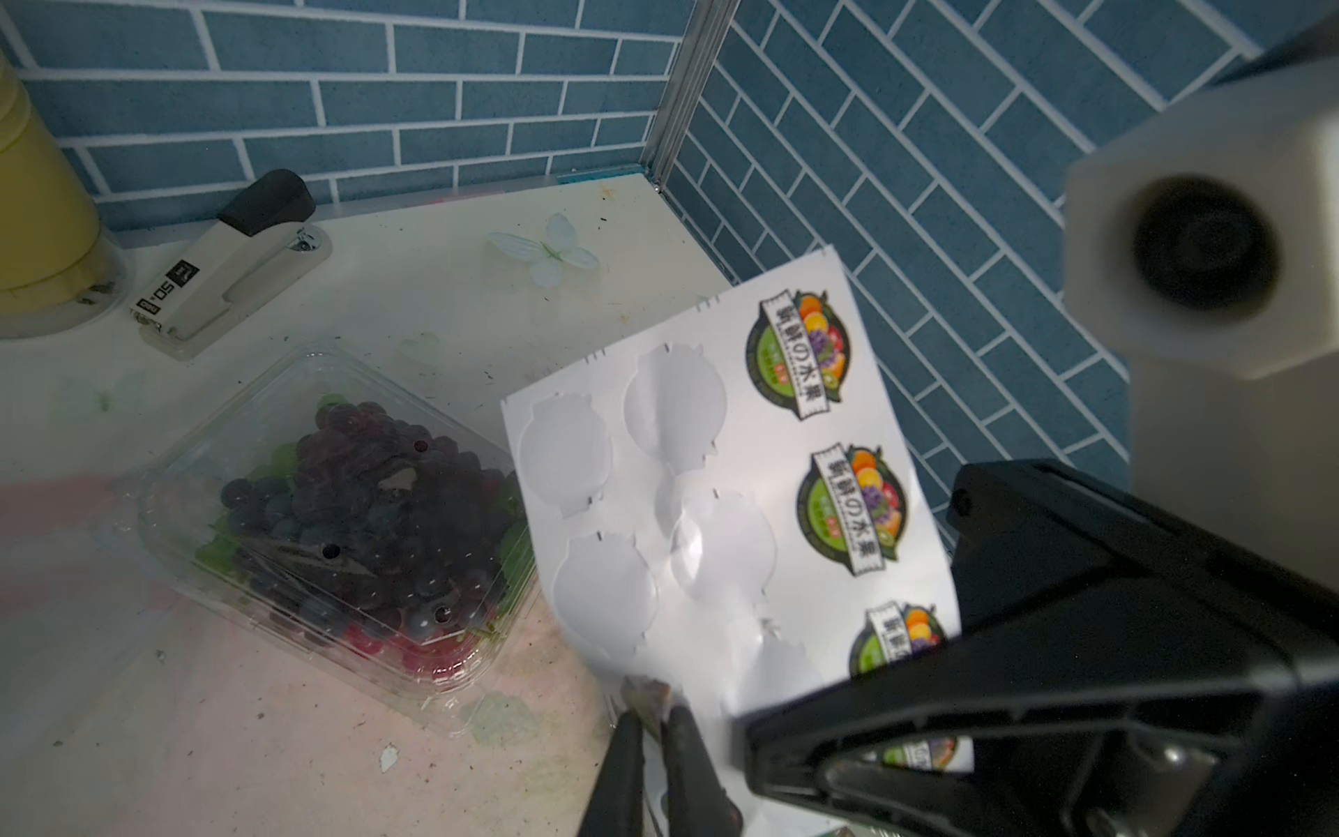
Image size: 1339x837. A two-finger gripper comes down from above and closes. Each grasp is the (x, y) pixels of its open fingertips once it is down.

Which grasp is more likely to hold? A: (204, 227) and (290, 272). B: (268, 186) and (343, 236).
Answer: A

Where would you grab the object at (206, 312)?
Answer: [[190, 230], [295, 280]]

